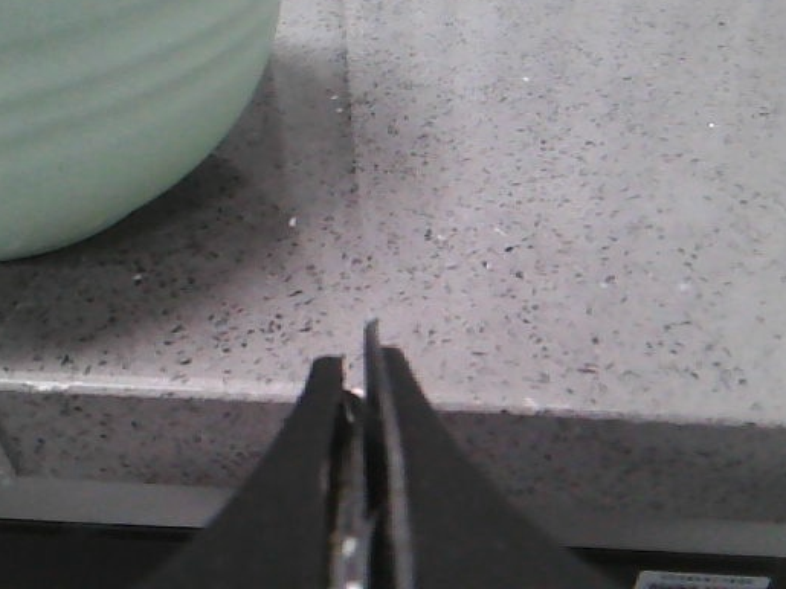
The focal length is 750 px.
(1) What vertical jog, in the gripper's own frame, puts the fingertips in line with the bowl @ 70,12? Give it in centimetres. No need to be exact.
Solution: 5 up
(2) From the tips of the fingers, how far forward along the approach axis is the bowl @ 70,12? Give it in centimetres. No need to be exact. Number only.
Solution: 5
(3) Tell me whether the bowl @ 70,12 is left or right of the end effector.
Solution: left
